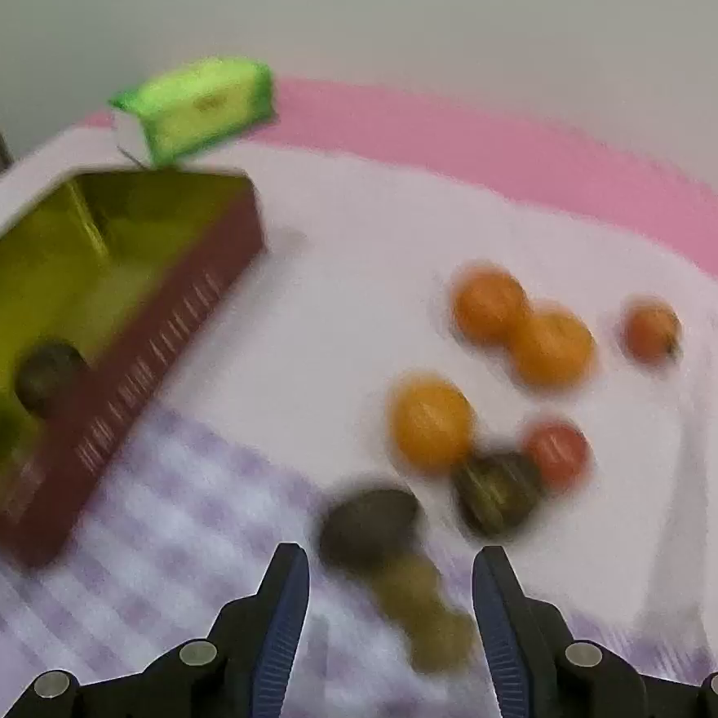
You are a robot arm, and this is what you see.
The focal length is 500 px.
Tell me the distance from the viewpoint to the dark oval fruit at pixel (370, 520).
16.9 cm

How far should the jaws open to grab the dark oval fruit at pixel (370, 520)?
3.7 cm

